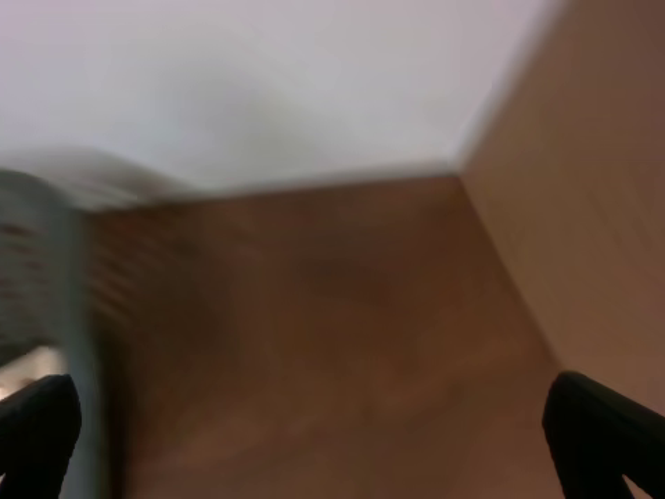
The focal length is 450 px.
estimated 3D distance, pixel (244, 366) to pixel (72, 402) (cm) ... 47
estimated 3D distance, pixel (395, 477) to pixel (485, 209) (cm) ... 41
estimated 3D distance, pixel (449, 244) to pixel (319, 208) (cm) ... 20
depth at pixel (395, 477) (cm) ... 51
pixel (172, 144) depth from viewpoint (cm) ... 55
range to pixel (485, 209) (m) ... 0.71
